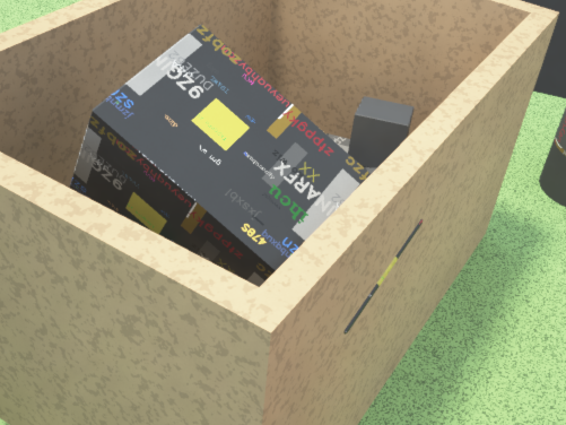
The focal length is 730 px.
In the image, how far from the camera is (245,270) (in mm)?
295

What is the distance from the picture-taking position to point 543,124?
0.65 meters

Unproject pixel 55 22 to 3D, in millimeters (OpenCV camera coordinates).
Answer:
(-108, -91, 351)

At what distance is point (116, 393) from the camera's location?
28.8cm

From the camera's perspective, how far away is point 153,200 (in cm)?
30.1

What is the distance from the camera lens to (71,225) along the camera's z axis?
0.791 feet

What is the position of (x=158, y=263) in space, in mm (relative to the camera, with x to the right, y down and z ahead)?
(-39, 16, 229)

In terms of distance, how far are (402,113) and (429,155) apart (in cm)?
16.6

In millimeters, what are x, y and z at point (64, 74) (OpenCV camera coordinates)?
(-108, -69, 364)

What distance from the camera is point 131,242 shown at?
0.774 ft

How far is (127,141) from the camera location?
0.28m

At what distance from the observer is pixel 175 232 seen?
30.8 centimetres

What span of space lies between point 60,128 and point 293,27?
0.646ft

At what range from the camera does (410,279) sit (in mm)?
354

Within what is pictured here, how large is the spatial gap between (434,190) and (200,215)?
10.5cm
